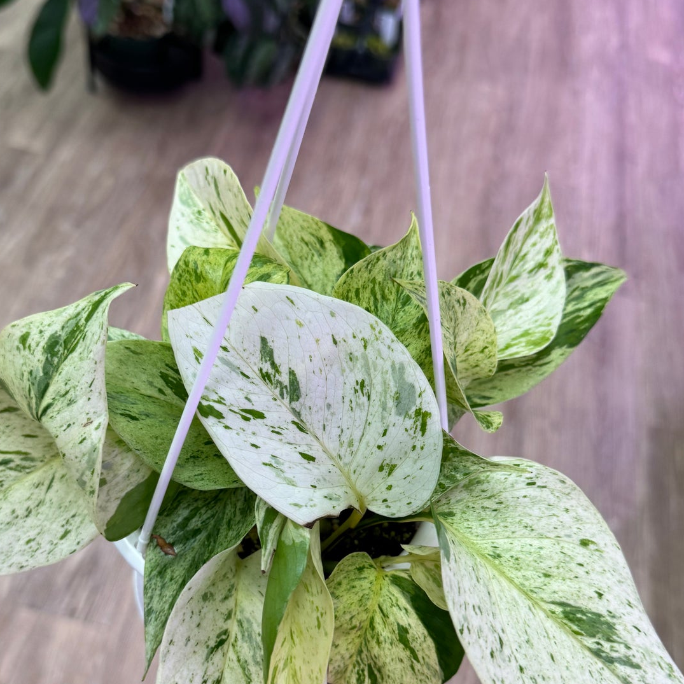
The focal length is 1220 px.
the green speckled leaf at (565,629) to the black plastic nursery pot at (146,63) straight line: 1.125 m
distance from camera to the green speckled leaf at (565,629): 0.527 m
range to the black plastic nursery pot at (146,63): 1.468 m
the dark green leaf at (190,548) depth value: 0.585 m
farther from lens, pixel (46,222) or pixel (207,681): Pixel (46,222)
